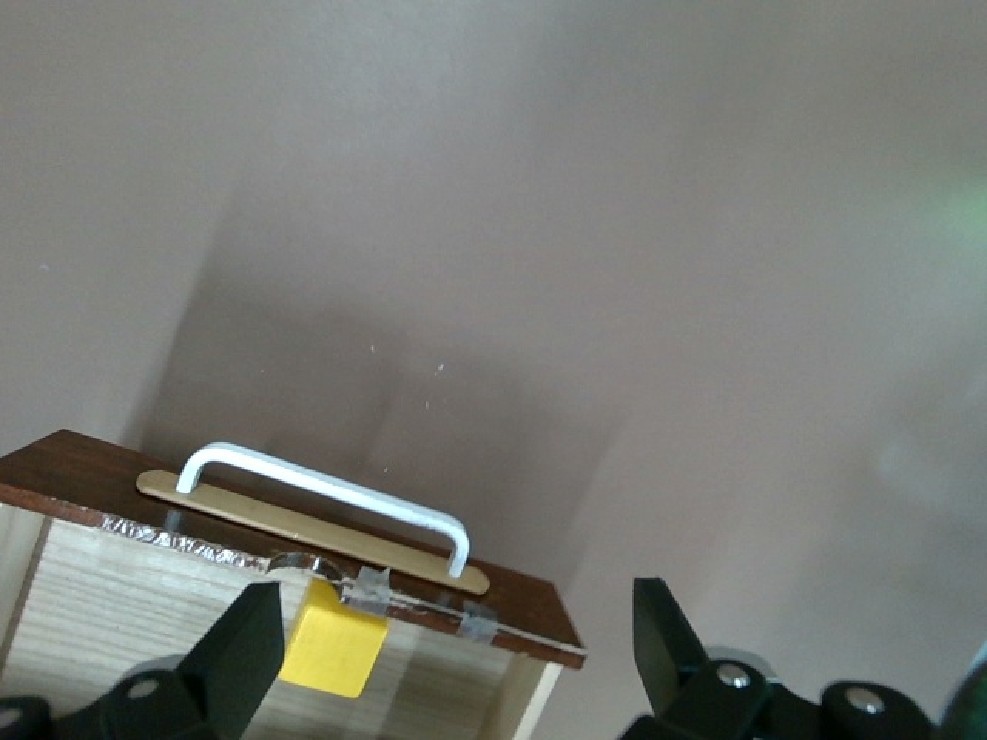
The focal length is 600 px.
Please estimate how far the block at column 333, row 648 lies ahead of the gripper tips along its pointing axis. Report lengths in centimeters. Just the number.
15.3
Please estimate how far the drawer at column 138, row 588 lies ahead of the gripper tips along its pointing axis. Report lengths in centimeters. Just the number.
18.5
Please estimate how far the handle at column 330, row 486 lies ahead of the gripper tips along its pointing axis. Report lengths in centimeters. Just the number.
16.6
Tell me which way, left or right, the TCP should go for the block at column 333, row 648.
left
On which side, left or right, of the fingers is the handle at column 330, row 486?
left
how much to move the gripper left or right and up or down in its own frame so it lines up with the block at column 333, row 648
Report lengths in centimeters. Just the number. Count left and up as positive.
7.8, -11.1
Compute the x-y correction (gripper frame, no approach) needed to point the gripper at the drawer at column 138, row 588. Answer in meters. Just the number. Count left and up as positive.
0.204, -0.092
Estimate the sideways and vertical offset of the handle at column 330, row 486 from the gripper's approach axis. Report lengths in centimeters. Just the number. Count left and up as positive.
8.0, -2.3
